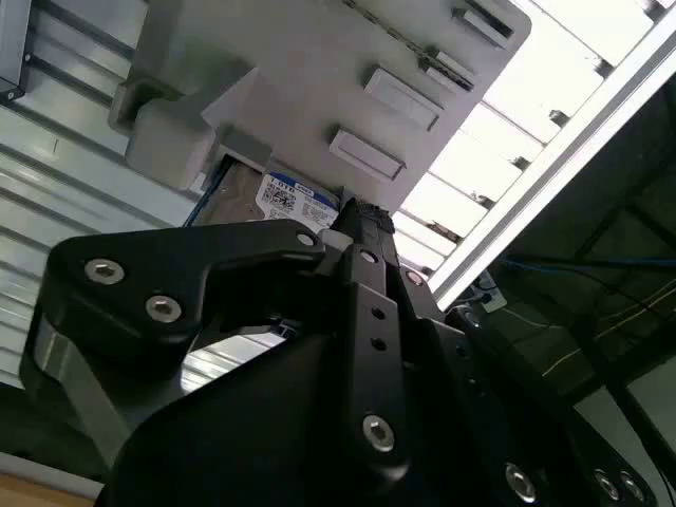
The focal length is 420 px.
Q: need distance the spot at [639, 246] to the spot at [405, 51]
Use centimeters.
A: 132.2
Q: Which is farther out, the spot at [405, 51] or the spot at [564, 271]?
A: spot at [564, 271]
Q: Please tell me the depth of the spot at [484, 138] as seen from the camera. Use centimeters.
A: 31.2
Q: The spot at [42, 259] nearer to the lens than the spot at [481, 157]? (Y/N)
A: N
